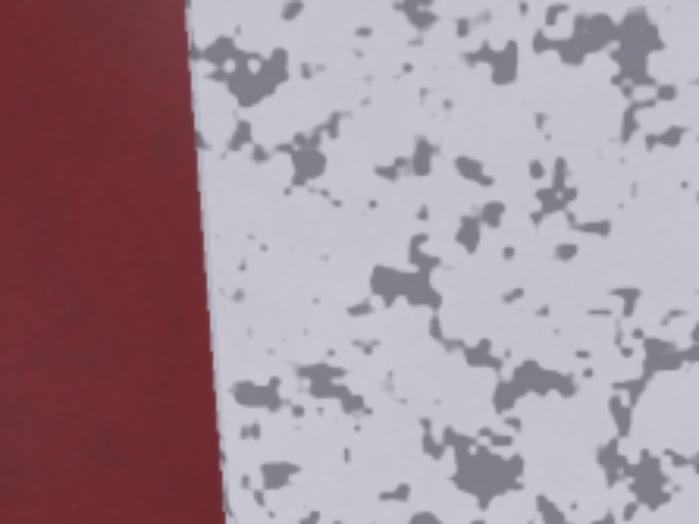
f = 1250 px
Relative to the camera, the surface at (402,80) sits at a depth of 11.5 in.
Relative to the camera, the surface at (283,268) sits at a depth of 12.5 in.
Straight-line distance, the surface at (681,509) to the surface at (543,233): 3.5 in.
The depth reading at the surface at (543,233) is 12.0 in.
